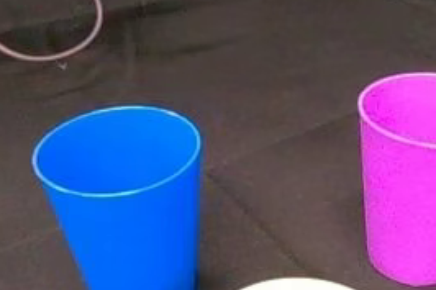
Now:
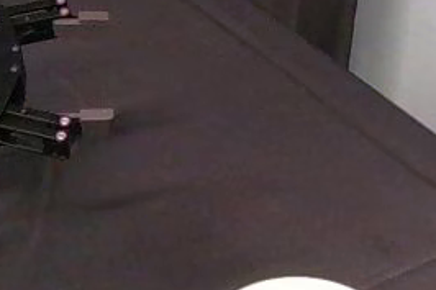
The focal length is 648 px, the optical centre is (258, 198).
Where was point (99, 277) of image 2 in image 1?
[194, 90]
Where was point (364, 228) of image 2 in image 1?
[414, 51]
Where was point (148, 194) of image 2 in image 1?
[220, 42]
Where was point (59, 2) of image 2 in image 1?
out of view
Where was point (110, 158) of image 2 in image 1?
[179, 24]
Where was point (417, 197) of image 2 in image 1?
out of view
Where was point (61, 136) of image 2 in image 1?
out of view
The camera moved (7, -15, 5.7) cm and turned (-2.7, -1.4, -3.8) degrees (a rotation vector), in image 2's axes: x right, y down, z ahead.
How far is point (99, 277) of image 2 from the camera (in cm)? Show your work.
Same point in image 1: (194, 90)
Lens distortion: small
Without the rotation = (194, 90) rotated by (2.7, 1.4, 3.8) degrees = (218, 55)
Shift in y = 55 - 277 = -222 px
Pixels from centre = 55 - 198 = -143 px
Depth = (focal length * move down - pixels from centre * move ahead) / shift = (648 * (-15) - (-143) * 5.7) / (-222) = (-9720 - (-815.1)) / (-222) = -8904.9 / (-222) = 40.1 cm
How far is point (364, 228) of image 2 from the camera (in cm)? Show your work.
Same point in image 1: (414, 51)
Lens distortion: small
Without the rotation = (414, 51) rotated by (2.7, 1.4, 3.8) degrees = (443, 29)
Shift in y = 29 - 228 = -199 px
Pixels from centre = 29 - 198 = -169 px
Depth = (focal length * move down - pixels from centre * move ahead) / shift = (648 * (-15) - (-169) * 5.7) / (-199) = (-9720 - (-963.3)) / (-199) = -8756.7 / (-199) = 44.0 cm
